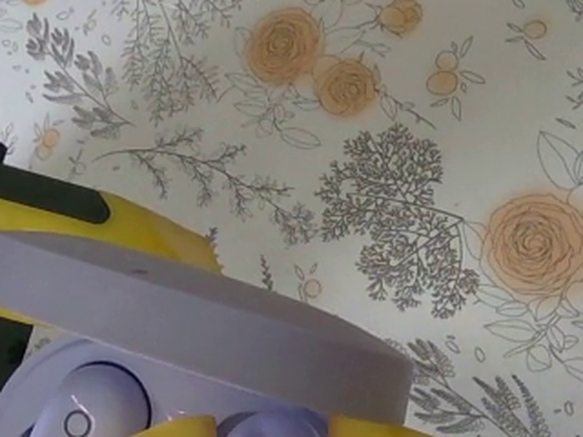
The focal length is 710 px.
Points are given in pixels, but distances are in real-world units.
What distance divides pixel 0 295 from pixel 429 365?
0.220 meters

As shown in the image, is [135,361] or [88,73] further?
[88,73]

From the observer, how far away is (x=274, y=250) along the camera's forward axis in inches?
12.35

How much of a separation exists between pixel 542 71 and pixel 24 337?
220mm

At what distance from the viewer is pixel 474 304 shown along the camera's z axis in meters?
0.276

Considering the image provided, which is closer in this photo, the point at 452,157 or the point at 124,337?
the point at 124,337

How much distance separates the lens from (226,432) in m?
0.096

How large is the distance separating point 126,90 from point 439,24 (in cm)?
16.3

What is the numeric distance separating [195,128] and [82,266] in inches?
10.73

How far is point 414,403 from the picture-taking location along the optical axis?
0.909 ft

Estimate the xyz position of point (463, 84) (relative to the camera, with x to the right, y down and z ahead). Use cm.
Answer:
(7.2, -5.6, 29.7)

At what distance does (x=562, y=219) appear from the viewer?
27.1 centimetres

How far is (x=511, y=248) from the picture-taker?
27.6 cm

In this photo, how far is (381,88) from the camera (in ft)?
1.021

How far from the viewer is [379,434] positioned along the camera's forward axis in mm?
84

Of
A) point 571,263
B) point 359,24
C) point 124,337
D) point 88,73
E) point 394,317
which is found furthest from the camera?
point 88,73

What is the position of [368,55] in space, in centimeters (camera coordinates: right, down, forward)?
(3.4, -7.3, 31.7)

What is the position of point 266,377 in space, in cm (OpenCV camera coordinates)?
(-0.3, 1.7, 7.5)

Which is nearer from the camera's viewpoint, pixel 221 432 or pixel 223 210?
pixel 221 432

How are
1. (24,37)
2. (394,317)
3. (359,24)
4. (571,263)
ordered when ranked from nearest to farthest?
(571,263) < (394,317) < (359,24) < (24,37)

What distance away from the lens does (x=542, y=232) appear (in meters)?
0.273

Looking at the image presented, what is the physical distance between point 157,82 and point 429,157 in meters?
0.148
